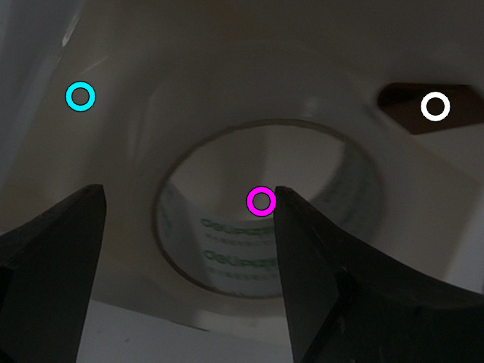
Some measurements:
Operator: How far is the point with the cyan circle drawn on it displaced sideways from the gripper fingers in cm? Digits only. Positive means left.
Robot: +7.3
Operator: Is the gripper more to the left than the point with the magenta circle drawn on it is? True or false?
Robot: True
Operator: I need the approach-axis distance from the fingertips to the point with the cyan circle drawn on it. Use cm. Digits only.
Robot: 13.0
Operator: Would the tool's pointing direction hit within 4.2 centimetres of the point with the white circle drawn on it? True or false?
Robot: False
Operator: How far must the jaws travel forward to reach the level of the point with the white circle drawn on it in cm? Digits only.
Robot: 2.7
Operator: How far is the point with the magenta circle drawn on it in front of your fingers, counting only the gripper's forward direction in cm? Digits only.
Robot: 11.8
